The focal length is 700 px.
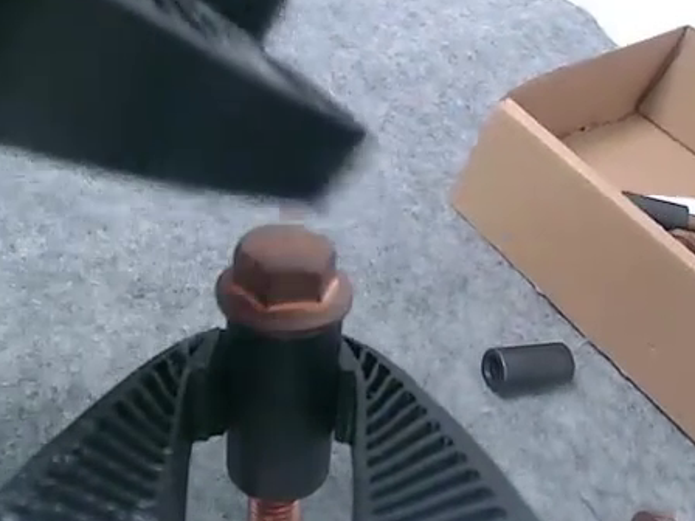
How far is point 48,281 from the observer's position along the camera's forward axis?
27.3 centimetres

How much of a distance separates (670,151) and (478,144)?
0.17 meters

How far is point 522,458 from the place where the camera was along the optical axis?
282mm

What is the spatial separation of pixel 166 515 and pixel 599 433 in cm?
24.8

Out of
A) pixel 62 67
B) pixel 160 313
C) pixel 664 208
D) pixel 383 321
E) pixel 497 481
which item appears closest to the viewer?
pixel 62 67

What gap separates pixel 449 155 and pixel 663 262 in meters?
0.14

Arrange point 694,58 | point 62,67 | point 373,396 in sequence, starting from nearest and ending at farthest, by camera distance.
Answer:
point 62,67
point 373,396
point 694,58

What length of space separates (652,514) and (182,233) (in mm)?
214

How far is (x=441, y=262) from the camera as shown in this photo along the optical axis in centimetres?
33.3

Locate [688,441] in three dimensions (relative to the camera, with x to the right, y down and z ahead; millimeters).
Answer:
(144, 76, 308)

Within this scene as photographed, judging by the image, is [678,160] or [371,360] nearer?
[371,360]

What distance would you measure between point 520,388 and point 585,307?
0.06 m

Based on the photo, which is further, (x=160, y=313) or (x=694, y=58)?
(x=694, y=58)

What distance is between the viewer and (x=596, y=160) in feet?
1.34

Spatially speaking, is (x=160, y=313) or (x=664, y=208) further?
(x=664, y=208)

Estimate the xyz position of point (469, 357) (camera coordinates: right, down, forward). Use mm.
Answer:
(52, 41, 305)

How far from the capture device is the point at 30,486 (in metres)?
0.08

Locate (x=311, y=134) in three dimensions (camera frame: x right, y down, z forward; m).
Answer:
(-0.005, -0.019, 0.103)

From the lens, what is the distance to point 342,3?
1.479 ft

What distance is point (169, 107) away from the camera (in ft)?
0.27

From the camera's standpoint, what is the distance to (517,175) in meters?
0.32

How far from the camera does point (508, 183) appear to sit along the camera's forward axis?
32.6cm
